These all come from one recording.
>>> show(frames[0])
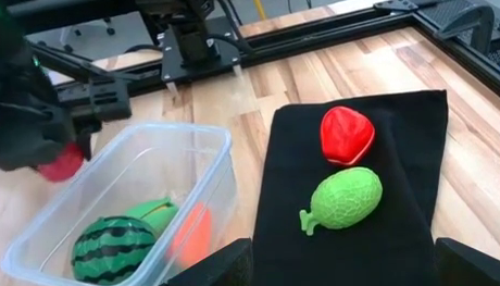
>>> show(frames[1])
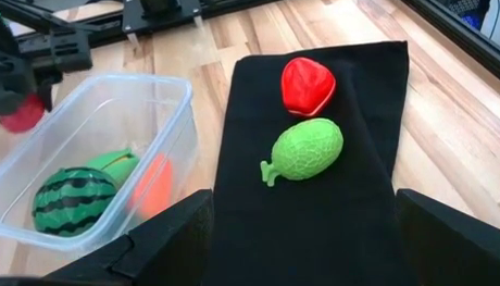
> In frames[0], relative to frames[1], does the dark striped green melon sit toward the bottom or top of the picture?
Bottom.
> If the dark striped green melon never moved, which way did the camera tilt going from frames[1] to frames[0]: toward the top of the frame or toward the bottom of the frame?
Toward the top of the frame.
